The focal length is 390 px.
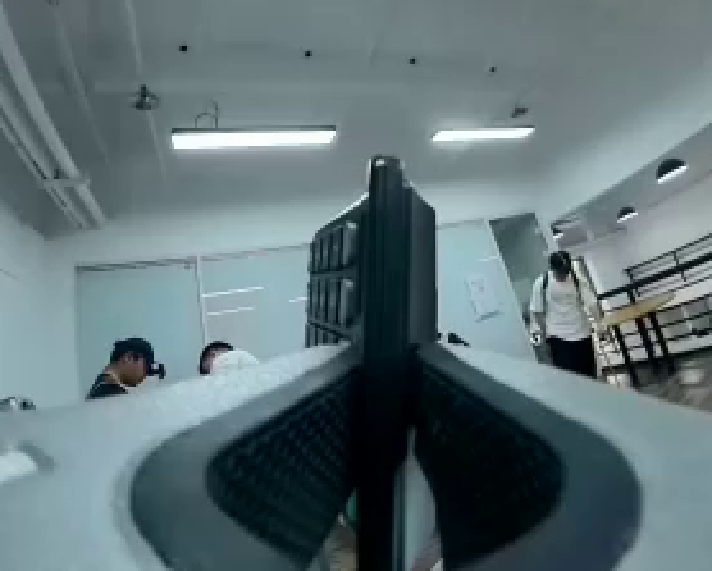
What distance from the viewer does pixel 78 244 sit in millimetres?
3124

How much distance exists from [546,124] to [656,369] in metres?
3.37

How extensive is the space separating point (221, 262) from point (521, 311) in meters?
3.35

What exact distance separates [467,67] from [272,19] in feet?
7.12

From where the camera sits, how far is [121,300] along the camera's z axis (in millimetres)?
3203

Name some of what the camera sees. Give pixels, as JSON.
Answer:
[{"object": "calculator", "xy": [393, 234]}]

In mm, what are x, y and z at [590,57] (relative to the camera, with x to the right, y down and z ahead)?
(2853, -2578, 3598)

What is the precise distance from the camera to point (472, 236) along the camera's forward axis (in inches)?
177.96

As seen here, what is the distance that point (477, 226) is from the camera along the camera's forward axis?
456.9 centimetres

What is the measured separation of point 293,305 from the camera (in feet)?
12.10

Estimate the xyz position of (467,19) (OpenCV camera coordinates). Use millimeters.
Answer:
(985, -2313, 2789)

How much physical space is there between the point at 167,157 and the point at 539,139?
467.7 cm

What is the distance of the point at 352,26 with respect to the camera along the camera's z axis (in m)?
2.71

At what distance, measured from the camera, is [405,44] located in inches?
119.03

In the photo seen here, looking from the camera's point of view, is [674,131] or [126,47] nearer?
[126,47]

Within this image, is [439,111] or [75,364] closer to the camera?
[75,364]

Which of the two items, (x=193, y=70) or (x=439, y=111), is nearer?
(x=193, y=70)

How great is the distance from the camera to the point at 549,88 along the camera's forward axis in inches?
165.91
